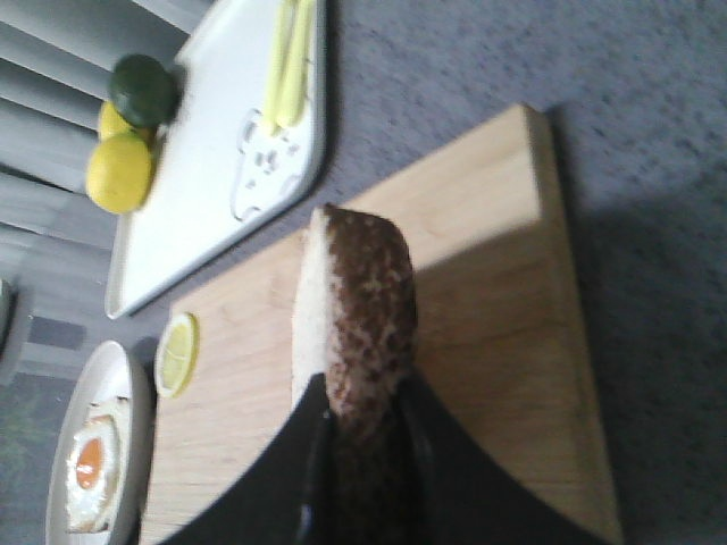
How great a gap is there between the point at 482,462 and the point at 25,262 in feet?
4.126

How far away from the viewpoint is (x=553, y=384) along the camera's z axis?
16.3 centimetres

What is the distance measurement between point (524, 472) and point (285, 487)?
0.113 m

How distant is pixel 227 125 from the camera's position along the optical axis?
475mm

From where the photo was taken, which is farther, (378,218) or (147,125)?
(147,125)

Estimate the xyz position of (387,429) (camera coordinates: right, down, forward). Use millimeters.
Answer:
(5, 29, 95)

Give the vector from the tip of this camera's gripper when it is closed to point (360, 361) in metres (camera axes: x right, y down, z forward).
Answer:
(-0.003, -0.015, -0.021)

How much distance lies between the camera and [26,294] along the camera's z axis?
102.3cm

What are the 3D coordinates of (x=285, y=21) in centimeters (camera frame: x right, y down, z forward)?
(-5.5, -17.6, 41.6)

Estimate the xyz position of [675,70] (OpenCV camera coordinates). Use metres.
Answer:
(0.102, -0.061, 0.183)

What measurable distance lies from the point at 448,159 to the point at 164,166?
1.399ft

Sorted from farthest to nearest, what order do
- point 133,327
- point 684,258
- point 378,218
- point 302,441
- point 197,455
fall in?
point 133,327 > point 197,455 > point 684,258 > point 378,218 > point 302,441

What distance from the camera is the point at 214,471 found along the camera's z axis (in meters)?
0.318

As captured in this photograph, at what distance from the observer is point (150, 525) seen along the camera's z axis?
0.362 metres

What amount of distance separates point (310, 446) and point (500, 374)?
4.30 inches

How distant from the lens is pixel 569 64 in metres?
0.216

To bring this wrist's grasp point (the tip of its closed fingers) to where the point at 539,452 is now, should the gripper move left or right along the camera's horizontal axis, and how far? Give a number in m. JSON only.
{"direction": "right", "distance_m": 0.049}

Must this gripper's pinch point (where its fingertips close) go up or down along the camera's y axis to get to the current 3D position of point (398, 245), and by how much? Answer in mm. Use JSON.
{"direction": "up", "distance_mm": 35}

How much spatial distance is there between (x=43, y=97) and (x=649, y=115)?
2.562 ft

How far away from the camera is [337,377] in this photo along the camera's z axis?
96mm

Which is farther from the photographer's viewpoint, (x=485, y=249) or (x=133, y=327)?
(x=133, y=327)

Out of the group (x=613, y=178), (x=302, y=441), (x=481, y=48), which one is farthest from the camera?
(x=481, y=48)

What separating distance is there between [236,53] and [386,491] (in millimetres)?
477

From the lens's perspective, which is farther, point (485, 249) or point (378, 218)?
point (485, 249)

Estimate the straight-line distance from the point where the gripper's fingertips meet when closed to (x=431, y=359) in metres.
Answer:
0.092

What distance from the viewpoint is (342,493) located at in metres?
0.093

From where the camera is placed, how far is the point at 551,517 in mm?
65
